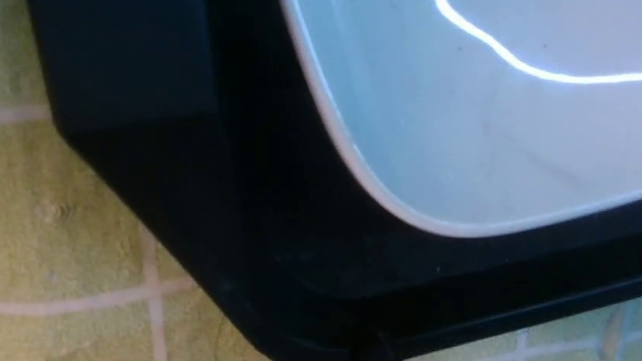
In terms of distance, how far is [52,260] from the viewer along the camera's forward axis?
135mm

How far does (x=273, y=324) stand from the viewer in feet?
0.45

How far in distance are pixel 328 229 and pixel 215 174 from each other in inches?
1.56

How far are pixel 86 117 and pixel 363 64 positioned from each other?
0.162 ft

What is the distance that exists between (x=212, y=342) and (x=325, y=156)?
0.163 ft

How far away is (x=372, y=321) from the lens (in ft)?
0.50

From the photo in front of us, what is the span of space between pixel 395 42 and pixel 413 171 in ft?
0.08

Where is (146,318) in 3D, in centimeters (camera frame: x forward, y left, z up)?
(14.6, 3.7, -3.0)

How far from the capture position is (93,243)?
13.8 cm

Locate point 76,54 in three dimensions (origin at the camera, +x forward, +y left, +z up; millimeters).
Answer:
(100, 35, 18)

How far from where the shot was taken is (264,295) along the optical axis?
0.454 feet

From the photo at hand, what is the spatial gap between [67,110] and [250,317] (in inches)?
2.15

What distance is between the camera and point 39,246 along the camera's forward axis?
134 mm

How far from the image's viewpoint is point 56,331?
0.460 feet

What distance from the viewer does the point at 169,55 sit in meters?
0.10

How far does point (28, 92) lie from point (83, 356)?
0.06 meters

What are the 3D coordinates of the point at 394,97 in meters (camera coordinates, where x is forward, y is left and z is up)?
(0.129, -0.013, 0.015)

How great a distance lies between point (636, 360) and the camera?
20.3cm
